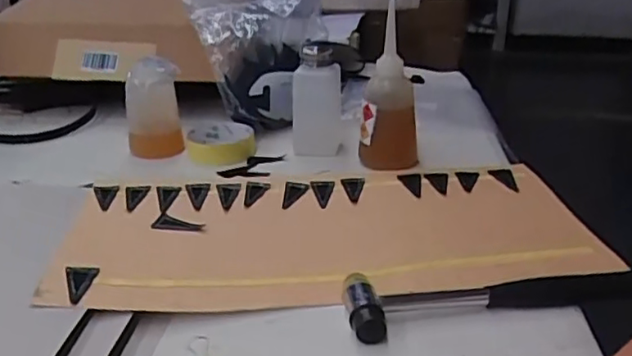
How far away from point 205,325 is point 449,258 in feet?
0.665

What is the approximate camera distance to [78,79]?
0.857 metres

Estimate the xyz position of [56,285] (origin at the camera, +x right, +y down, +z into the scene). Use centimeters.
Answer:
(-19.0, 7.9, 45.3)

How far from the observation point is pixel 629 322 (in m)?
0.448

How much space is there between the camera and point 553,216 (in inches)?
21.96

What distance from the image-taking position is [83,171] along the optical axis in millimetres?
719

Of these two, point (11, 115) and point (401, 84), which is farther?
point (11, 115)

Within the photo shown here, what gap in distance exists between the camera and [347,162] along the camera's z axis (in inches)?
28.34

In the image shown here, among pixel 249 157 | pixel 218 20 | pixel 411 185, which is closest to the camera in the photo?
pixel 411 185

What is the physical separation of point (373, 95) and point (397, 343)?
0.317 meters

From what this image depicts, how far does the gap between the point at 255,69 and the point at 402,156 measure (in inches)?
10.09

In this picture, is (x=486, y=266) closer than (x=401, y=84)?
Yes

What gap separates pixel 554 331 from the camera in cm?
43.1

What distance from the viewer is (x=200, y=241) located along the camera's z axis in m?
0.542

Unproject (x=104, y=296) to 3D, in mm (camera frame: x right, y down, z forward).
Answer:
(-154, 86, 450)

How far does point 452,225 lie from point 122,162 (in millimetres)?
399

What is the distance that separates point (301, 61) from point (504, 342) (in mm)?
408

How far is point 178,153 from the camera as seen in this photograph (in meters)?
0.772

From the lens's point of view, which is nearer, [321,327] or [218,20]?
[321,327]

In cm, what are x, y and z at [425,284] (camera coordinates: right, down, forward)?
(8.7, 8.4, 49.5)

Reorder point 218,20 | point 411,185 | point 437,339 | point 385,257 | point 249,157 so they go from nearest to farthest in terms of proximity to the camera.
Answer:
point 437,339
point 385,257
point 411,185
point 249,157
point 218,20

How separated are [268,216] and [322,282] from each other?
4.44 inches

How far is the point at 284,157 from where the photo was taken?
74.5cm
